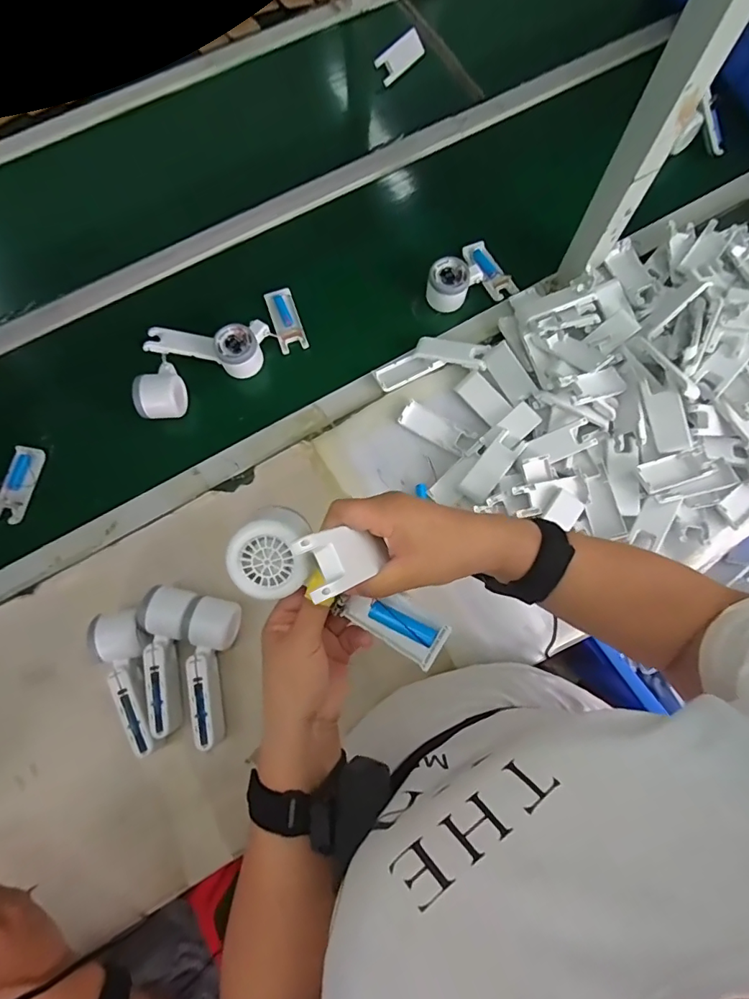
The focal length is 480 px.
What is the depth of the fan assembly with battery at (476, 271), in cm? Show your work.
Edges: (427, 303), (500, 267)
Physical span ≈ 12.3 cm
Apparent span = √((500 − 427)² + (303 − 267)²) = 81 px
Depth = focal length × physical span ÷ apparent span = 480 × 12.3 ÷ 81 = 72.9 cm
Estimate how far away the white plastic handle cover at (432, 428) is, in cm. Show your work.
Edges: (402, 411), (470, 447)
Physical span ≈ 10.9 cm
Apparent span = √((470 − 402)² + (447 − 411)²) = 77 px
Depth = focal length × physical span ÷ apparent span = 480 × 10.9 ÷ 77 = 67.9 cm
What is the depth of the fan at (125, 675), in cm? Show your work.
Edges: (100, 614), (156, 748)
Physical span ≈ 17.4 cm
Apparent span = √((156 − 100)² + (748 − 614)²) = 145 px
Depth = focal length × physical span ÷ apparent span = 480 × 17.4 ÷ 145 = 57.6 cm
